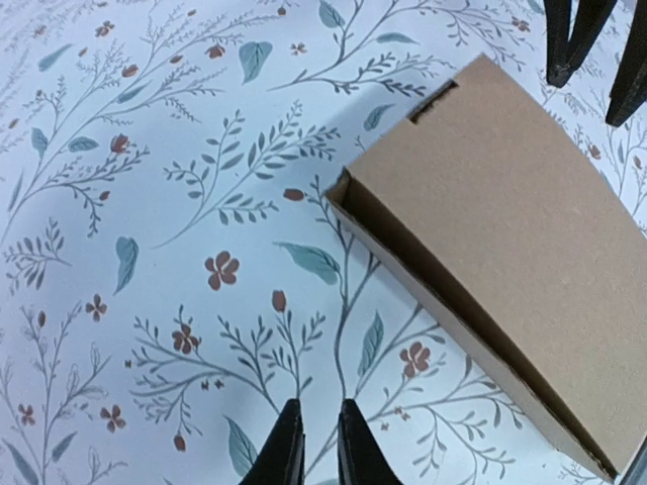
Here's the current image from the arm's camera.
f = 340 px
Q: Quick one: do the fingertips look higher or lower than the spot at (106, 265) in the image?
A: In the image, the fingertips appear lower than the spot at (106, 265).
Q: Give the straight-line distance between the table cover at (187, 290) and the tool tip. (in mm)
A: I estimate 86 mm.
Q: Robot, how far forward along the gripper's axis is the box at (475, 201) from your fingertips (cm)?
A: About 4.1 cm, forward only.
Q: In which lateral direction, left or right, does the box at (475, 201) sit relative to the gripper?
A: From what I can see, right.
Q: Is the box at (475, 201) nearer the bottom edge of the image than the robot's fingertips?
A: No.
